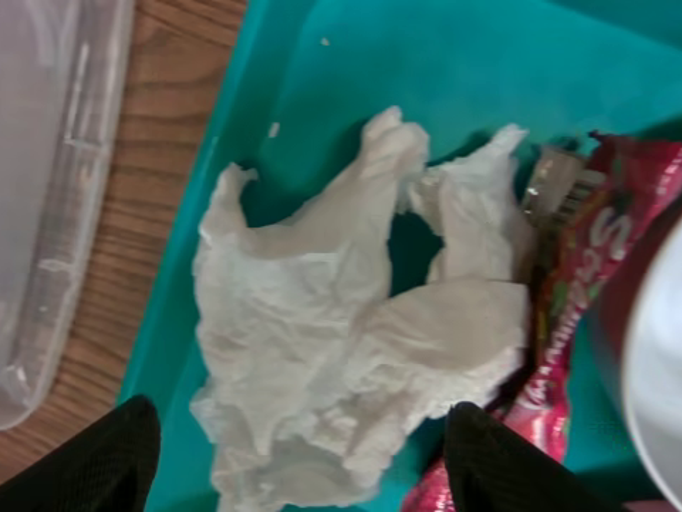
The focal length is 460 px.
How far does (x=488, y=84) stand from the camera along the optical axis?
15.3cm

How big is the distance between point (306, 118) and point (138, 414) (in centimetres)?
10.9

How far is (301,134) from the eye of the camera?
0.518 feet

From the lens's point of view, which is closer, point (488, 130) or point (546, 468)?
point (546, 468)

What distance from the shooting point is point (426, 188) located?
0.137m

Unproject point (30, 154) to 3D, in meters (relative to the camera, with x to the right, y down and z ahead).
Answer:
(-0.116, -0.038, 0.162)

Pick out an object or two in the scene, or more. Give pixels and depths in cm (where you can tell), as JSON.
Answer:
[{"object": "red wrapper", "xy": [573, 286]}, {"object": "crumpled white tissue", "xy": [345, 327], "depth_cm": 13.4}]

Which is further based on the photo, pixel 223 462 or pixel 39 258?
pixel 39 258

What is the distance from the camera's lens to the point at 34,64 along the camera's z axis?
0.156m

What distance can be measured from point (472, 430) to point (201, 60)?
14.4 centimetres

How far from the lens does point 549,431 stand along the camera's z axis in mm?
129

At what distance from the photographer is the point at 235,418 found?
147 millimetres

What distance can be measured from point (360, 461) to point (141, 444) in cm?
8.0

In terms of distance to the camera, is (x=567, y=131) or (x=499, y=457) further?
(x=567, y=131)

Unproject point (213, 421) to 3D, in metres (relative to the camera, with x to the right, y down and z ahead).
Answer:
(-0.042, 0.055, 0.150)

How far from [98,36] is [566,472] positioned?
180 mm

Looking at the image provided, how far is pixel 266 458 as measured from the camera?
14.7 cm

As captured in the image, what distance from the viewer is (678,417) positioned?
16.2 centimetres
